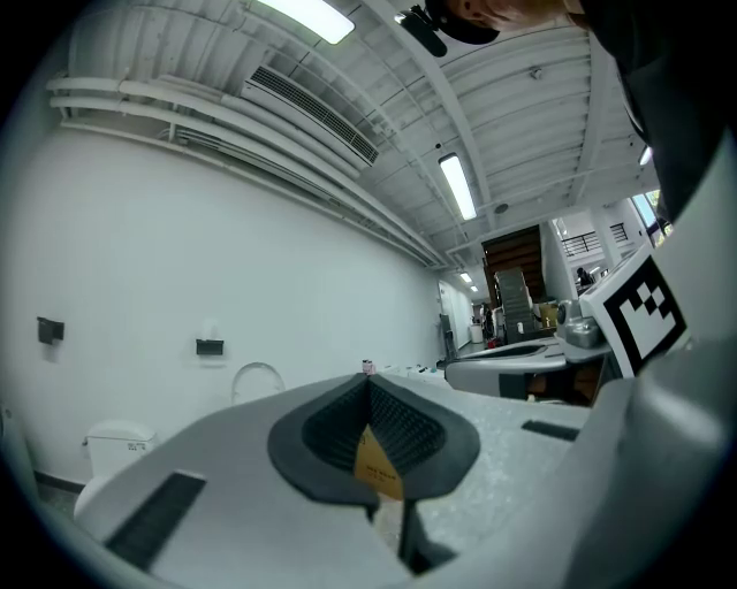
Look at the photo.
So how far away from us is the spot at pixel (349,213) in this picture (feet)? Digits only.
7.3
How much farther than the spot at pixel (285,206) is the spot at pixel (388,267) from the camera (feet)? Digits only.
4.0
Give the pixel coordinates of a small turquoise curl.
small turquoise curl not visible
